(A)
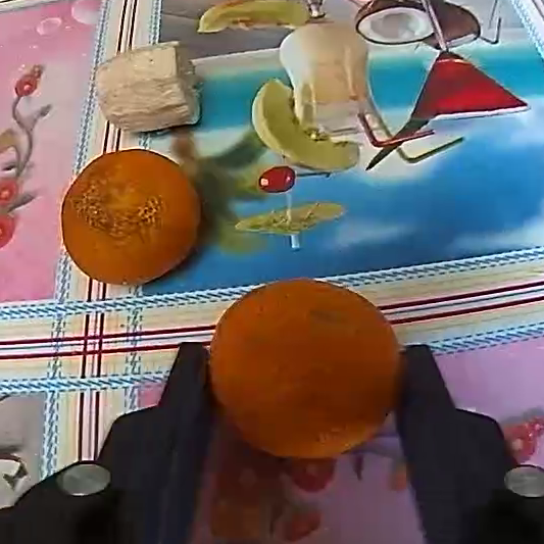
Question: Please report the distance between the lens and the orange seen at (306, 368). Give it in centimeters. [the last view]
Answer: About 10.5 centimetres

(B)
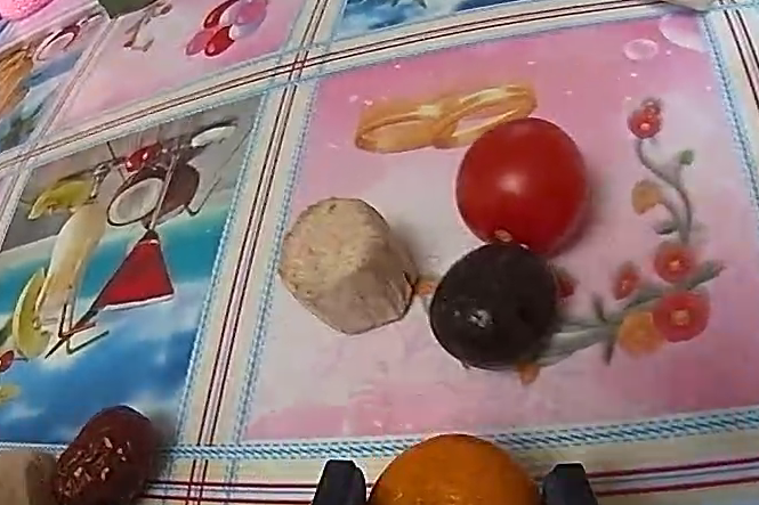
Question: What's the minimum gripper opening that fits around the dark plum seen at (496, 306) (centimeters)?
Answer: About 2.6 centimetres

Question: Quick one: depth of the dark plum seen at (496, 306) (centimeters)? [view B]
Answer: About 13.8 centimetres

